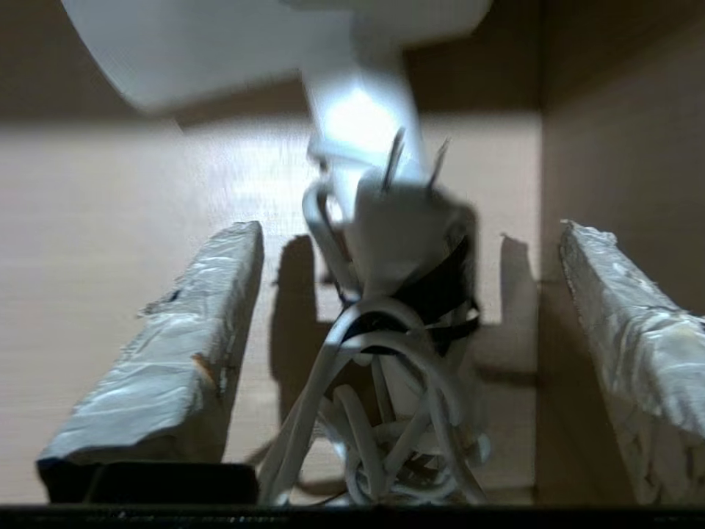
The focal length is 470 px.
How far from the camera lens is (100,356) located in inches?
7.77

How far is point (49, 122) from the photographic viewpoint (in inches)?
7.49

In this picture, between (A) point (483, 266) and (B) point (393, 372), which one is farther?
(A) point (483, 266)

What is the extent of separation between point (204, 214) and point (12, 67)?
0.296 ft

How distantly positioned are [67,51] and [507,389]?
0.733 ft

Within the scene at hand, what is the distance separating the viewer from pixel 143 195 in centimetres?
19.4

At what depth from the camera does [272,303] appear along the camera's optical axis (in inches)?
7.88

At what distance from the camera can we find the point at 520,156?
7.60 inches

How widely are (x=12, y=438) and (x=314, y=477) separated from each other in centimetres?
12.4

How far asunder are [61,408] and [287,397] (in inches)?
3.61

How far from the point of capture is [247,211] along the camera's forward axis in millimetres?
197

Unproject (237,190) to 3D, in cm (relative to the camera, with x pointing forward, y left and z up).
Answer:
(19.6, 4.7, 3.0)

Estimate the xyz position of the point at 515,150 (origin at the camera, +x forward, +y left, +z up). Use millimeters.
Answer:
(193, -68, 47)

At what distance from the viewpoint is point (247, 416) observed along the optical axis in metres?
0.203

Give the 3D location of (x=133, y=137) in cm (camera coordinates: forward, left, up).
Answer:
(19.2, 8.7, 5.1)

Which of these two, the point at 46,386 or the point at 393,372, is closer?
the point at 393,372

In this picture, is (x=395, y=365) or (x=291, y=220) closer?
(x=395, y=365)

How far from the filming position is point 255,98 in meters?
0.194

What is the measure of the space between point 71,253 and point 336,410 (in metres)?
0.124

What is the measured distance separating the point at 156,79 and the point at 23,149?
0.060 metres

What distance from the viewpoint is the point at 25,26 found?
0.612 ft
